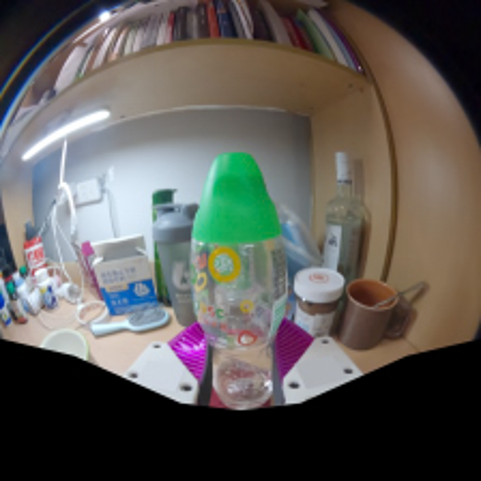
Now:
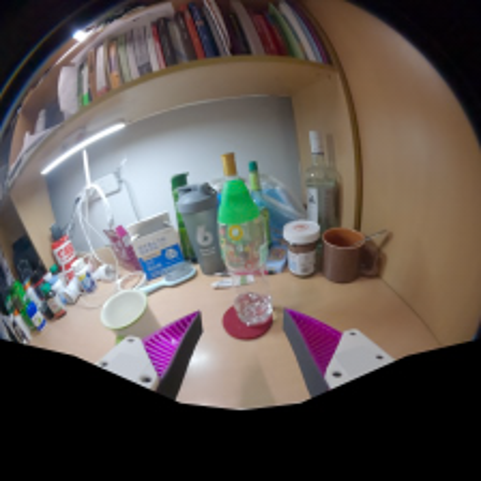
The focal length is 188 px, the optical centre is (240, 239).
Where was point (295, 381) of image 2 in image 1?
out of view
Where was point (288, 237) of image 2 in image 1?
[301, 290]
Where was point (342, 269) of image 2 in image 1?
[367, 334]
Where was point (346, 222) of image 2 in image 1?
[371, 272]
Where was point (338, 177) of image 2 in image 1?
[366, 214]
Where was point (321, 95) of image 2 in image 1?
[349, 112]
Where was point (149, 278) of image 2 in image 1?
[112, 313]
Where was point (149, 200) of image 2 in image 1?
[130, 219]
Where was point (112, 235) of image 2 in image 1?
[78, 251]
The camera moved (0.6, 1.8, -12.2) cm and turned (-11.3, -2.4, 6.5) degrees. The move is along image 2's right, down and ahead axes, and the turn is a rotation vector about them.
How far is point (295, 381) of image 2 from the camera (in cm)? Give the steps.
Match in image 1: out of view, so can't triangulate
Depth by eye ≈ 19.7 cm
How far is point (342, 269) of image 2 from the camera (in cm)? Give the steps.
Match in image 1: (367, 334)
Lens distortion: too large to triangulate
Depth by eye ≈ 34.2 cm
